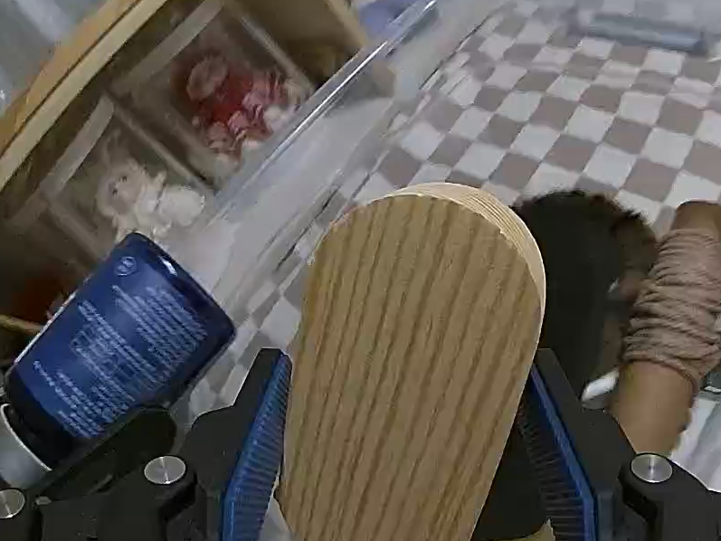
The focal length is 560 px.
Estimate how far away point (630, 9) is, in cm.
27.1
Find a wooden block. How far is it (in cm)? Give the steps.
Pixel: (413, 346)
Edges: (293, 357), (517, 405)
Apparent size = √((517 - 293)² + (405 - 357)²) = 229 px
Physical size ≈ 4.3 cm
Distance = focal length · physical size / apparent size = 560 · 4.3 / 229 = 10.5 cm
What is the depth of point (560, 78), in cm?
54.5
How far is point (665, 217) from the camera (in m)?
0.402
